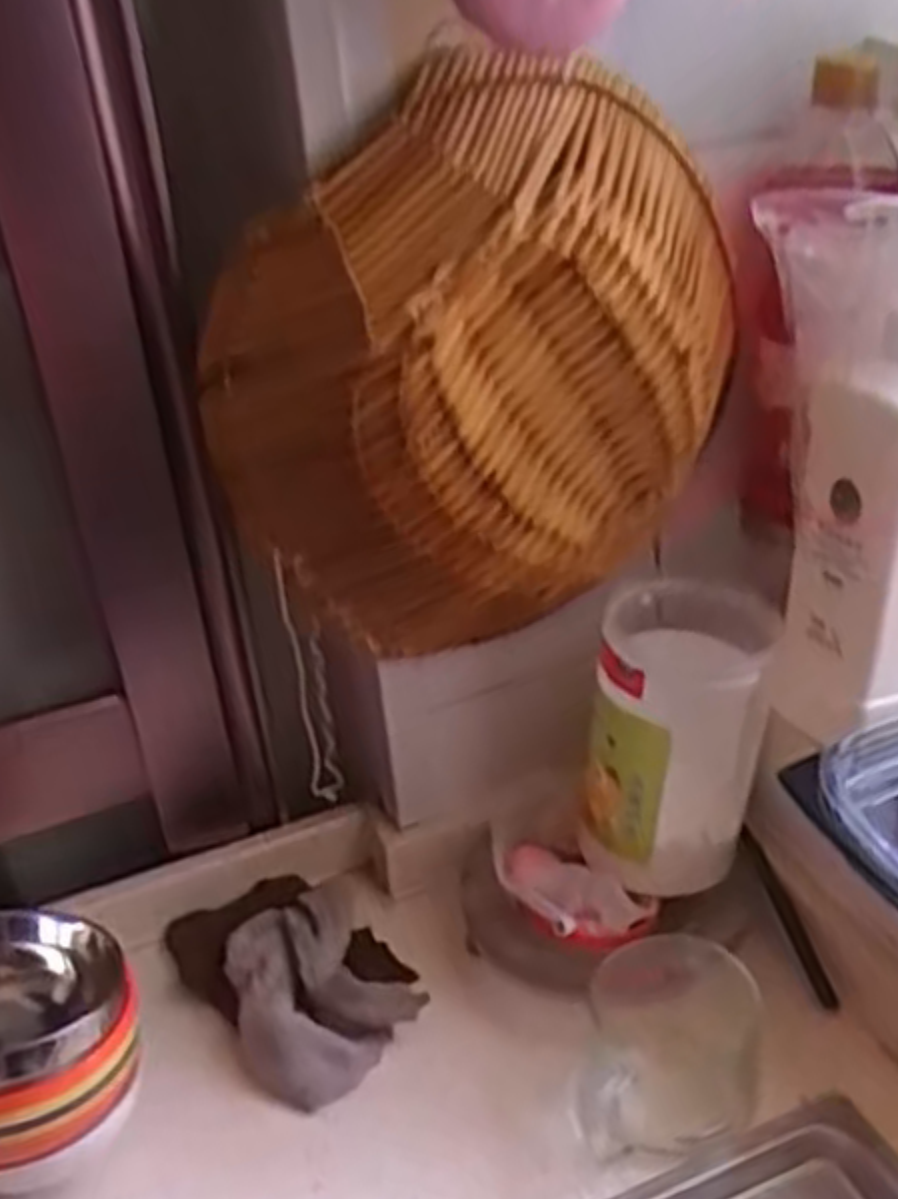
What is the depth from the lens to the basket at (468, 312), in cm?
68.0
